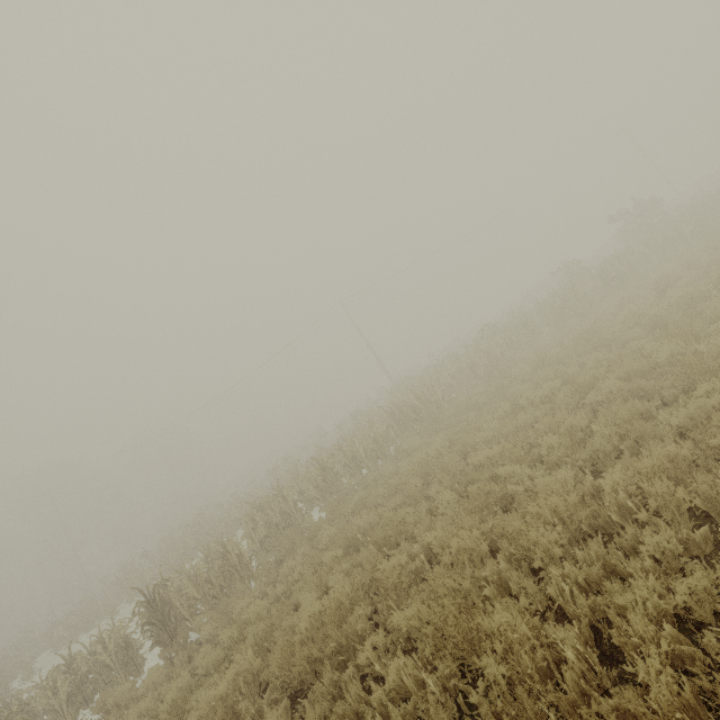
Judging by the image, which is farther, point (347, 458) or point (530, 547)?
point (347, 458)

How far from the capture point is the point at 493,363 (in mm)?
15500

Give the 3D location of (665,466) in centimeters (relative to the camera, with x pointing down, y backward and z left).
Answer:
(124, -420, -357)

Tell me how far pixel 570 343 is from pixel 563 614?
36.6 ft

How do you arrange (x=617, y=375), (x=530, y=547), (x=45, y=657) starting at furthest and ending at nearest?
(x=45, y=657)
(x=617, y=375)
(x=530, y=547)

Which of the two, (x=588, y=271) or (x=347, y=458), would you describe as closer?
(x=347, y=458)

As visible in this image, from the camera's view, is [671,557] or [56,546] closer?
[671,557]

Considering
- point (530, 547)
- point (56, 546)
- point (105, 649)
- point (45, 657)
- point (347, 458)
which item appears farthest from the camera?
point (56, 546)

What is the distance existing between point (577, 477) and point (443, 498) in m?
2.51

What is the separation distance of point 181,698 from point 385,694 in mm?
4582

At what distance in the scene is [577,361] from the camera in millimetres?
10602

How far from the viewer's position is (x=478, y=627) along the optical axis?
12.6 ft

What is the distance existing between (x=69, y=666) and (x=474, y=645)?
12.2 m

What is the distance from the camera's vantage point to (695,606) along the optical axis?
3.10 m

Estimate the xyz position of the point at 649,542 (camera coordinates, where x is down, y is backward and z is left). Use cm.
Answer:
(184, -362, -291)

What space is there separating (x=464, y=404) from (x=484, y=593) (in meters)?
9.82

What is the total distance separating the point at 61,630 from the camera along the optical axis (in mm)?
19312

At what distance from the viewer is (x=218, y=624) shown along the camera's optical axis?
786 cm

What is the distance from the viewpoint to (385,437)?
1473cm

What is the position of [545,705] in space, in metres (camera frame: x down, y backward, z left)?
(2.77, -2.88, -1.48)

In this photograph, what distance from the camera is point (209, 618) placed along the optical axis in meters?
8.97
